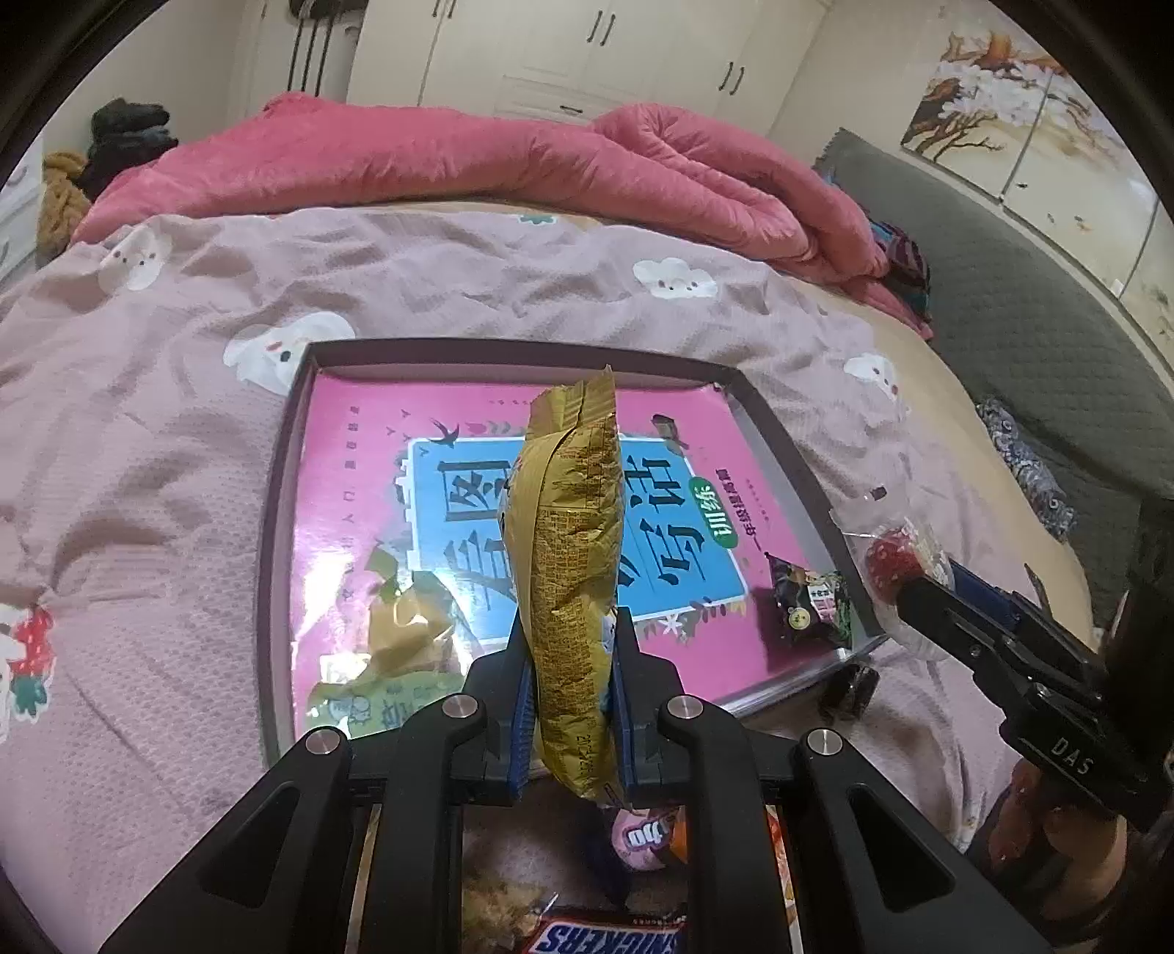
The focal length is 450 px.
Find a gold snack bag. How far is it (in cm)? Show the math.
Location: (564, 508)
Endpoints: (516, 582), (615, 582)
Size in pixels = 615 - 516 = 99 px
Actual size ≈ 2.1 cm
Depth = focal length × actual size / size in pixels = 450 × 2.1 / 99 = 9.5 cm
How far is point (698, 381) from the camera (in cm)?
32.3
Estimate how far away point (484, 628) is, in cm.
18.2
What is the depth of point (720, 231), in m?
0.65
